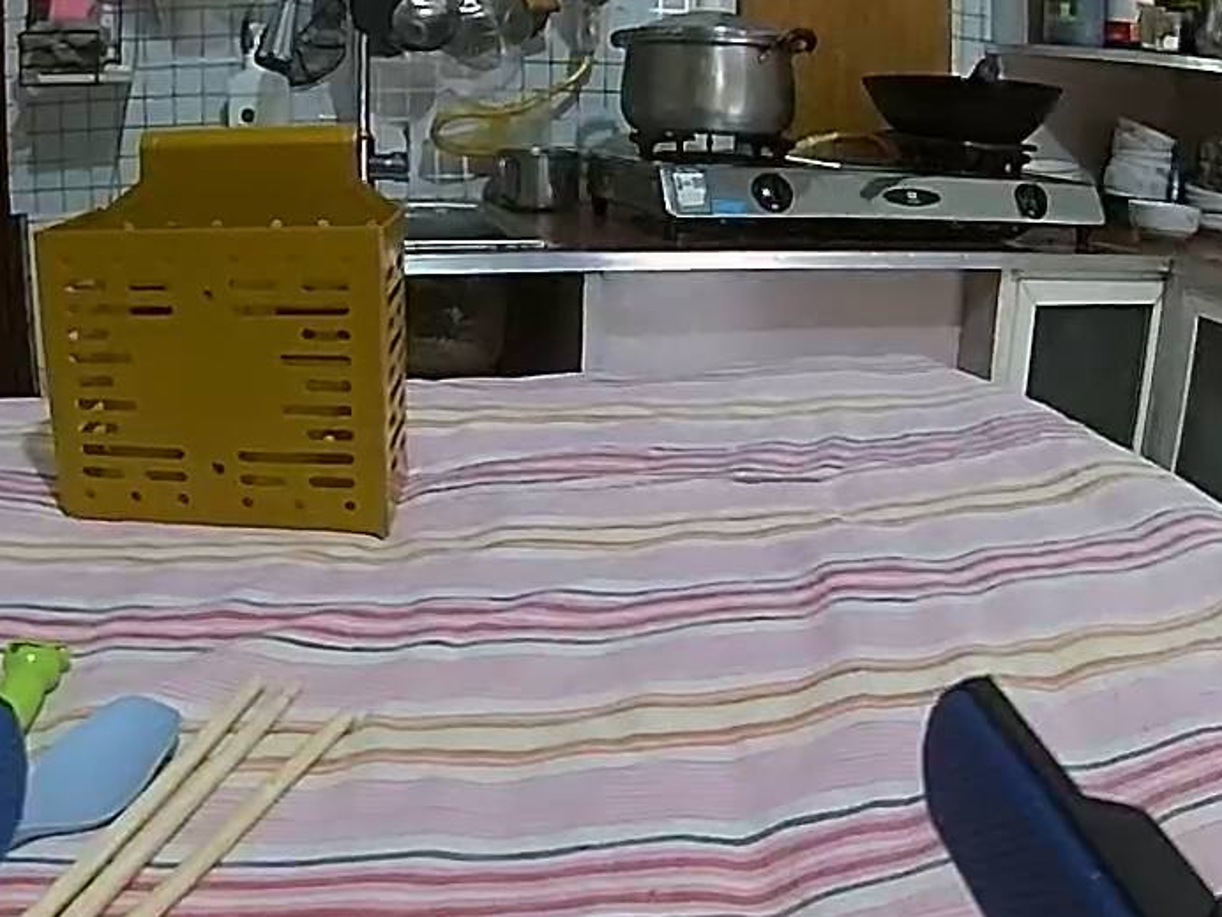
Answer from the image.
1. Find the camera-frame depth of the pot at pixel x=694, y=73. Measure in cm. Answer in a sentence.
Along the camera's viewing axis, the pot at pixel x=694, y=73 is 138.6 centimeters out.
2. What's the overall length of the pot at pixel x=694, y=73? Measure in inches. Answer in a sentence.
The length of the pot at pixel x=694, y=73 is about 9.2 inches.
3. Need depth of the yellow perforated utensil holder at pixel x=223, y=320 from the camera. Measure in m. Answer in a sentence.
The yellow perforated utensil holder at pixel x=223, y=320 is at a depth of 0.439 meters.
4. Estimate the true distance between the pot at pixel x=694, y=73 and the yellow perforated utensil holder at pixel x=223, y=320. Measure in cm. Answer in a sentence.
As the crow flies, the pot at pixel x=694, y=73 to the yellow perforated utensil holder at pixel x=223, y=320 is 109.4 centimeters.
